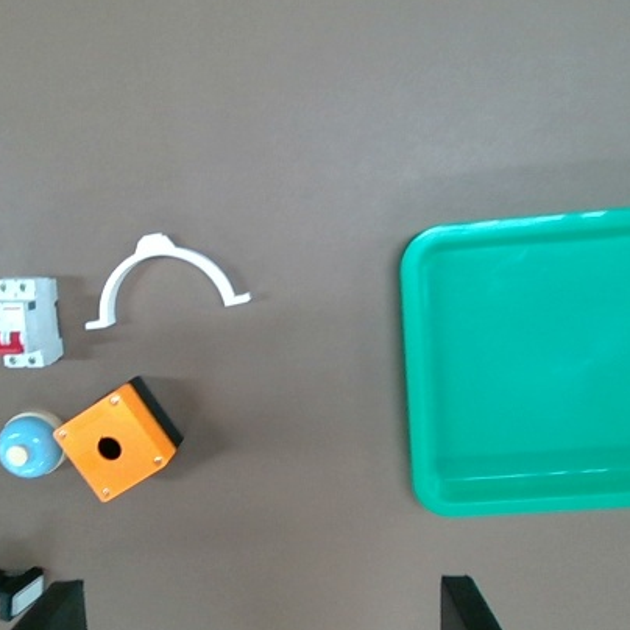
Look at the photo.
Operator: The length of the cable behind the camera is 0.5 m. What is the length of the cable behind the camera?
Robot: The cable is 0.5 m long.
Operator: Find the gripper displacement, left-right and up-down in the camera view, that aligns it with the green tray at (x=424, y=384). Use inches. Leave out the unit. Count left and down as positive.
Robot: [-4.8, -0.1]
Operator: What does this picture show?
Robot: A grey surface holds a green tray on the right and several small objects on the left, including a curved white piece, an orange and black box with a hole, a blue rounded object and a white device with a red switch, with dark gripper fingers at the bottom edge.
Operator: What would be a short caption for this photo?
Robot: Tray and small parts on grey surface
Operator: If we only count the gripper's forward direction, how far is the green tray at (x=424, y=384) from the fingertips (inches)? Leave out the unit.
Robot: 14.5
